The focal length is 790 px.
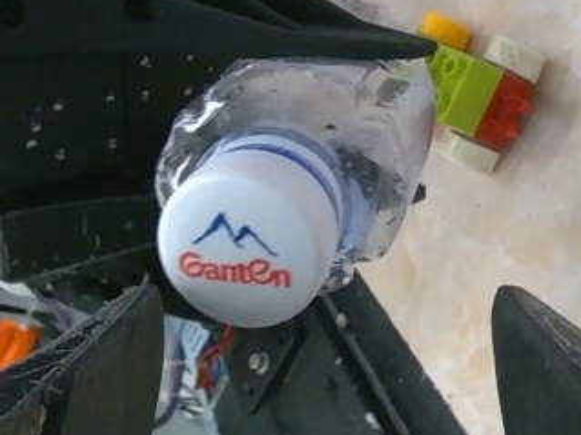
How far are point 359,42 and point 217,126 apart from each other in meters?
0.07

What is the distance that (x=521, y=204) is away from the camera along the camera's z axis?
1.152ft

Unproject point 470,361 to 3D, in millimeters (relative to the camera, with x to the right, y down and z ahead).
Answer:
(82, 65, 354)

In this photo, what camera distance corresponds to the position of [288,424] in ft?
1.51

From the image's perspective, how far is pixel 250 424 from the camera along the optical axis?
1.610 ft

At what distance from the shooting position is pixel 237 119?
16.3 centimetres

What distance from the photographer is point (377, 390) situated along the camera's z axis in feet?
1.35

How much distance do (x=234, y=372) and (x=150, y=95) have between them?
0.989 ft

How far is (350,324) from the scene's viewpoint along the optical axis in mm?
447

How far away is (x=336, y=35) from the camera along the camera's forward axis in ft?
0.71

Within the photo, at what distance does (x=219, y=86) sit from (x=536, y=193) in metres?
0.22

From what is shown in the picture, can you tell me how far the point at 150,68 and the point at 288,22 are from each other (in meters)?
0.05

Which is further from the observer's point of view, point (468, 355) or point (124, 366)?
point (468, 355)

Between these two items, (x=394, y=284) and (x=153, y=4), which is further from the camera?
(x=394, y=284)

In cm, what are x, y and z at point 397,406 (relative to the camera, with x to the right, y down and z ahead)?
(5.4, 9.5, 39.5)

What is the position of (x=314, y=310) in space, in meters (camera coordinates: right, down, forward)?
(0.015, 0.055, 0.469)

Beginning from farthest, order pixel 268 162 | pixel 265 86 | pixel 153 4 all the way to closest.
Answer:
pixel 153 4 → pixel 265 86 → pixel 268 162

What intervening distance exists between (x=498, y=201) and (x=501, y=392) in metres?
0.24

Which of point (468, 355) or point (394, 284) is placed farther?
point (394, 284)

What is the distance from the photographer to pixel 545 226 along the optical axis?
336 mm

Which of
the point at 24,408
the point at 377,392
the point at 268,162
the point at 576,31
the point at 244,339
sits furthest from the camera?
the point at 244,339

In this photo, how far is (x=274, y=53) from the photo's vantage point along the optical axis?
21.5 cm

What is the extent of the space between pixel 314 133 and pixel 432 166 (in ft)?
0.87
